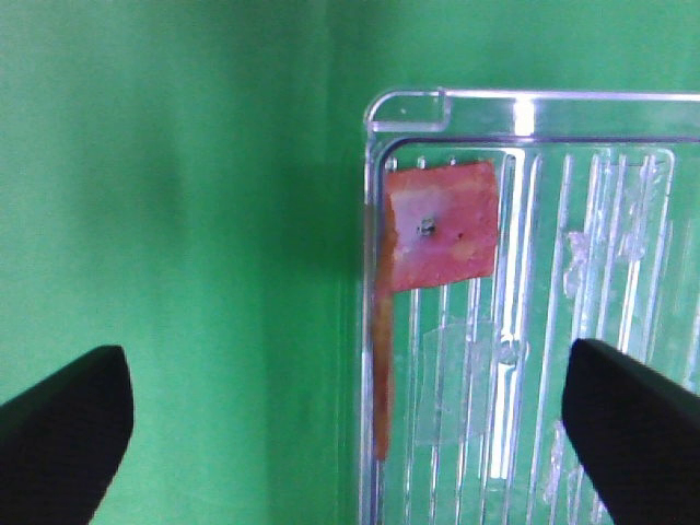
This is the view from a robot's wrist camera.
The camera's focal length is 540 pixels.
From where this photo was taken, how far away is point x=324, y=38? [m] 0.172 meters.
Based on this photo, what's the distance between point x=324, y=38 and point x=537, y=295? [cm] 12.3 centimeters.
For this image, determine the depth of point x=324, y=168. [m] 0.182 meters.
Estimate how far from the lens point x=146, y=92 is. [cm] 16.6 centimeters.
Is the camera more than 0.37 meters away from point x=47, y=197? No.
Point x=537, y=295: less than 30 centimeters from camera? Yes.
